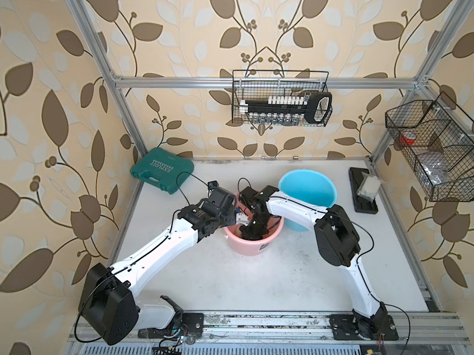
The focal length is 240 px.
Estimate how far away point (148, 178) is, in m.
1.13
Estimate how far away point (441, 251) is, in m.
0.85
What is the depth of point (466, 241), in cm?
75.1
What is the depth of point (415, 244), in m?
0.97
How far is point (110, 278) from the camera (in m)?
0.42
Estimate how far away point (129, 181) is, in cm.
109.5
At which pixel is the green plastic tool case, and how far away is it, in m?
(165, 167), 1.123 m
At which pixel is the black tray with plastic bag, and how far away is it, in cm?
(365, 187), 104.0 cm
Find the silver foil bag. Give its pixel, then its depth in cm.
(437, 172), 73.4 cm
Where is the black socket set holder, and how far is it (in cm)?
(316, 107), 85.3 cm
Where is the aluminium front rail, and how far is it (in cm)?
(221, 329), 75.6 cm
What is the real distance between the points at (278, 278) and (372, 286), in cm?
31.8
